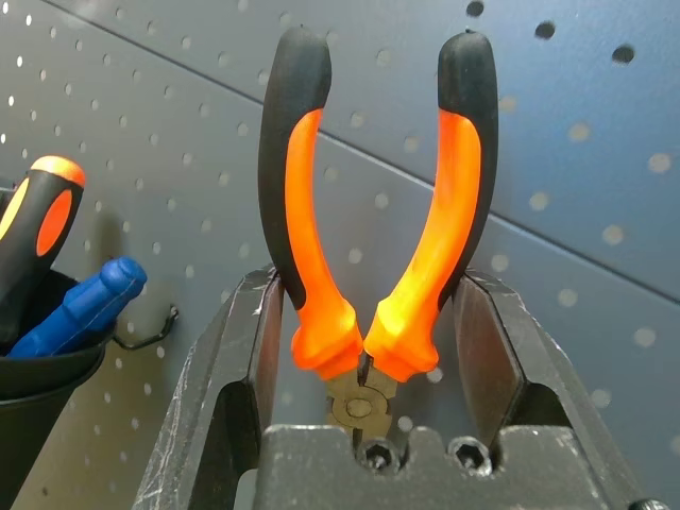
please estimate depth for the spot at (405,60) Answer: ~16.1 cm
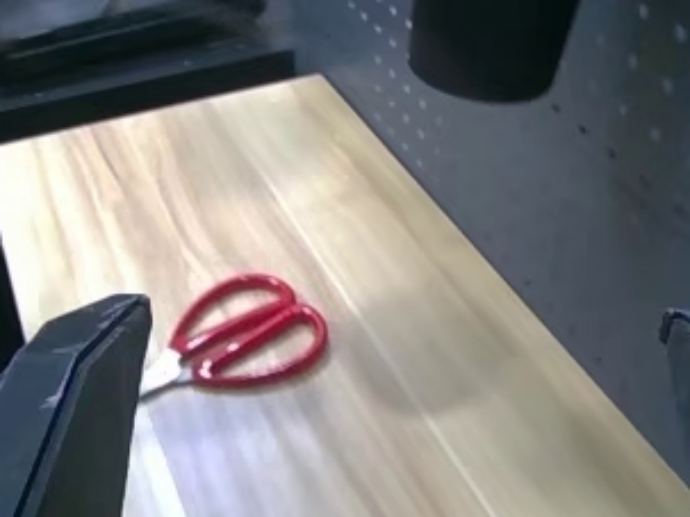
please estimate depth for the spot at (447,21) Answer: ~34.2 cm
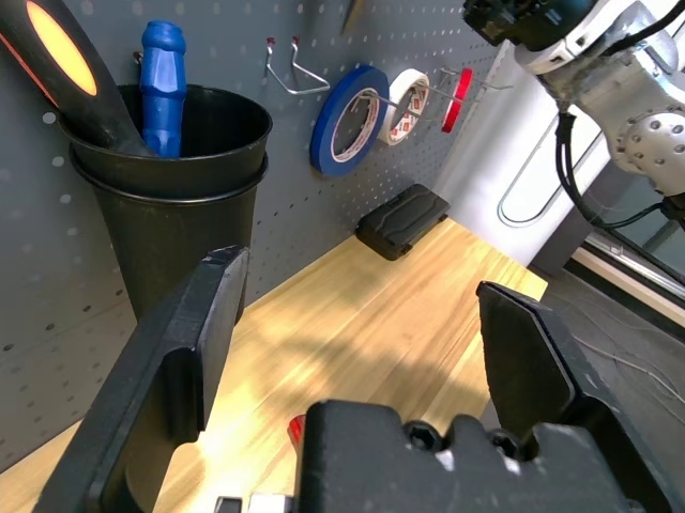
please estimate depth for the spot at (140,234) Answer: ~17.4 cm
